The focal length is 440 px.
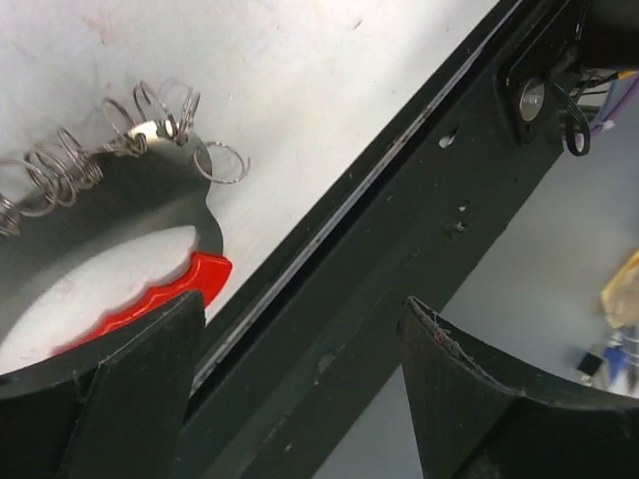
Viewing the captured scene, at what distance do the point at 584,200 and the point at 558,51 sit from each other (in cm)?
19.0

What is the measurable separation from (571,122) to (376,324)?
0.791 ft

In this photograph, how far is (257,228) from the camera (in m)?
0.22

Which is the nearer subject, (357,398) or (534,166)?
(357,398)

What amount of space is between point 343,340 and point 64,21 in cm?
22.6

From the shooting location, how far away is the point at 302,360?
27.4 centimetres

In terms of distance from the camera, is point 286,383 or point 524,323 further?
point 524,323

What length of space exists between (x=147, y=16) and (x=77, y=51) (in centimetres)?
2.9

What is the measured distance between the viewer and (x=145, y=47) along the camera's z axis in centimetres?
16.7

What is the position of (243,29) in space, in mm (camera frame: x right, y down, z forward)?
(-32, -90, 187)

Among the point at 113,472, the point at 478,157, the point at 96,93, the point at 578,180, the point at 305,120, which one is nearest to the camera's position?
the point at 113,472

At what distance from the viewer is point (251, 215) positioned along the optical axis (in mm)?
219

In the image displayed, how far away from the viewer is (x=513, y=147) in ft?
1.10

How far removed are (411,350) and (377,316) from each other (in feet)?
0.60

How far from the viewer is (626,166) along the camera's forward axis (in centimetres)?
47.9

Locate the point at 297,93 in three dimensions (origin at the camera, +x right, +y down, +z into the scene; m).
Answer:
(-0.011, -0.071, 0.213)

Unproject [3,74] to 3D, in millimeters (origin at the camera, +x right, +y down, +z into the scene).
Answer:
(-106, -55, 145)

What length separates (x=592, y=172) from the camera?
43.4 cm

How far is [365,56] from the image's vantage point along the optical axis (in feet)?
0.75

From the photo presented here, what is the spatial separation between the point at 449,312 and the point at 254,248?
7.96 inches

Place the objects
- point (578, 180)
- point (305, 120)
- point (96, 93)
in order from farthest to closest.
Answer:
1. point (578, 180)
2. point (305, 120)
3. point (96, 93)

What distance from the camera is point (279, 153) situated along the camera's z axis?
217 mm

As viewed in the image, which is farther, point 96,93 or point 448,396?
point 96,93
